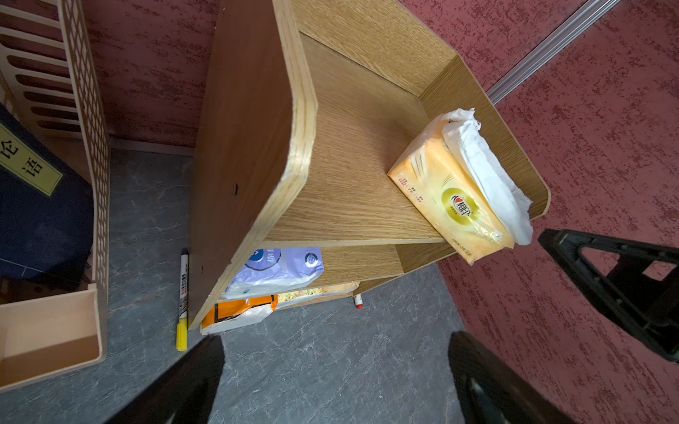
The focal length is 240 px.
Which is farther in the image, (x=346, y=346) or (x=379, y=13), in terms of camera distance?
(x=346, y=346)

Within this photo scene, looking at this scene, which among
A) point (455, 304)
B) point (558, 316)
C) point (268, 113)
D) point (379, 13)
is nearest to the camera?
point (268, 113)

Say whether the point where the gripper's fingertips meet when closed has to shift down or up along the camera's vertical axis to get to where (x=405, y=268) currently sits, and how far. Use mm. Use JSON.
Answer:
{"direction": "down", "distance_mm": 44}

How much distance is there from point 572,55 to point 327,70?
26.54 inches

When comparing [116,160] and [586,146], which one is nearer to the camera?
[116,160]

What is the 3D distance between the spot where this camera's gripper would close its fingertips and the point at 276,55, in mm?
116

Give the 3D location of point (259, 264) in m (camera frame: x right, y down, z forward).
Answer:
(-0.074, 0.048, 0.226)

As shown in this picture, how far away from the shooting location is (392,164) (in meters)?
0.260

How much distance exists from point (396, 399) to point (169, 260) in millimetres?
499

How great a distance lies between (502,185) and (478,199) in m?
0.027

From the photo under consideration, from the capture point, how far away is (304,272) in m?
0.258

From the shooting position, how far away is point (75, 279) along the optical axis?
1.019ft

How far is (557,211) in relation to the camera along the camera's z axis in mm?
593

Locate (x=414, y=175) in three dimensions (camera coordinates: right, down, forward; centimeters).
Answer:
(7.5, -3.2, 23.1)

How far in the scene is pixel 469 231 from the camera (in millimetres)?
235

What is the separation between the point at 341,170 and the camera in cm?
20.8

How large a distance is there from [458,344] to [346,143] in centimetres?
18.1

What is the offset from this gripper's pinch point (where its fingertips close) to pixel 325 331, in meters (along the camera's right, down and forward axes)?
(-0.024, 0.174, 0.377)

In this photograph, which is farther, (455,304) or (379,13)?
(455,304)

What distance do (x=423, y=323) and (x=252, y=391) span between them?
44.1 centimetres

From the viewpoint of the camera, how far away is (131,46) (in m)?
0.332

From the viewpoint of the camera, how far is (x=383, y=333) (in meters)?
0.543

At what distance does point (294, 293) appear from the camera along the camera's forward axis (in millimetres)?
395

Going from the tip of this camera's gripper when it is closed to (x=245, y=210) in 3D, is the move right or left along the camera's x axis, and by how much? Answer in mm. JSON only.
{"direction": "left", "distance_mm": 49}

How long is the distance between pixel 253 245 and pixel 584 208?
2.476 ft

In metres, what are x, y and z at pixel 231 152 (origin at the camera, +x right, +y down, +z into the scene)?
(-0.073, -0.038, 0.164)

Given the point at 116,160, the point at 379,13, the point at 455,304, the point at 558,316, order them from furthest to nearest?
the point at 455,304 → the point at 558,316 → the point at 116,160 → the point at 379,13
